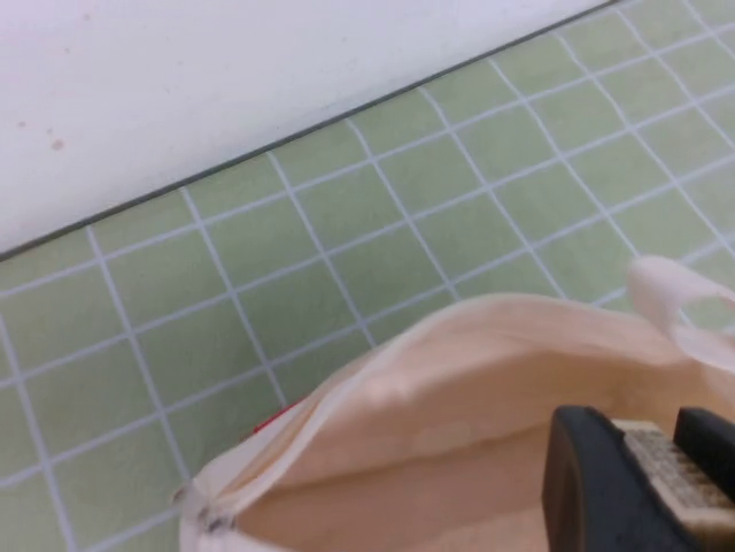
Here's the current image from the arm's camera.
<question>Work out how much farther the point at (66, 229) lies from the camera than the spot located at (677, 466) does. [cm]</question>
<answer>about 29.0 cm</answer>
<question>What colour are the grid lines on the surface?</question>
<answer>The grid lines are white.</answer>
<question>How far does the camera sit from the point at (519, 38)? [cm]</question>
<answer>about 47.9 cm</answer>
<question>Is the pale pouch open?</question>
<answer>Yes, the pouch is open and its inside can be seen.</answer>
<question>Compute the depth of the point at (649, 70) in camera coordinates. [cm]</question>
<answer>about 48.3 cm</answer>
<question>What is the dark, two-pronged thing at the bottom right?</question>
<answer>The gripper's jaws.</answer>
